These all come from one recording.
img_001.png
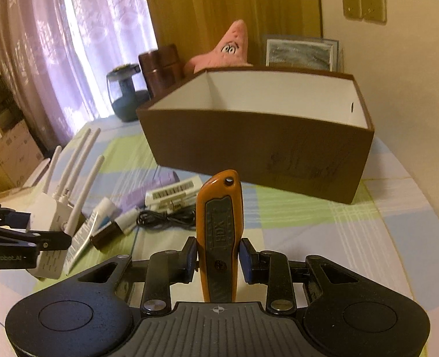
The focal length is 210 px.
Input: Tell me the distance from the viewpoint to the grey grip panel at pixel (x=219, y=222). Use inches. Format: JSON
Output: {"value_in": 4.6}
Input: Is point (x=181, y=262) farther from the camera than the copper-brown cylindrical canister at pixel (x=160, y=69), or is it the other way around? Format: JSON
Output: {"value": "copper-brown cylindrical canister at pixel (x=160, y=69)"}
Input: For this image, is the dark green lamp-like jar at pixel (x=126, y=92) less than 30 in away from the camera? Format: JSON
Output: {"value": true}
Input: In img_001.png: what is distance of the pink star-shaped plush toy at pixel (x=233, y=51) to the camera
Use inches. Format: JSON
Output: {"value_in": 19.8}
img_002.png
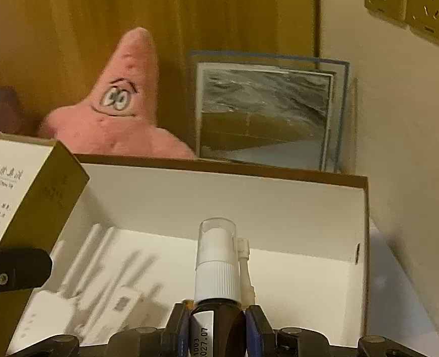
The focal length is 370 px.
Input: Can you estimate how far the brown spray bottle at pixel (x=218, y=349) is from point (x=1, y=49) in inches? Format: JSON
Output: {"value_in": 20.9}
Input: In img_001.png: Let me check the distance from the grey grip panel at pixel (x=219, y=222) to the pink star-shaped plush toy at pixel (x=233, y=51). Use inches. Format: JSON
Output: {"value_in": 20.9}
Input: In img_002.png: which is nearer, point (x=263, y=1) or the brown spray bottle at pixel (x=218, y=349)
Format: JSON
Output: {"value": "brown spray bottle at pixel (x=218, y=349)"}
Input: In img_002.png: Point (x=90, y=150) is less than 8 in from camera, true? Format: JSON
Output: {"value": false}
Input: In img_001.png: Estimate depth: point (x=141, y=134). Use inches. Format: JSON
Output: {"value_in": 20.3}
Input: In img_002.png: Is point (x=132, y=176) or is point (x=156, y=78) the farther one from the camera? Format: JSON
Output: {"value": "point (x=156, y=78)"}
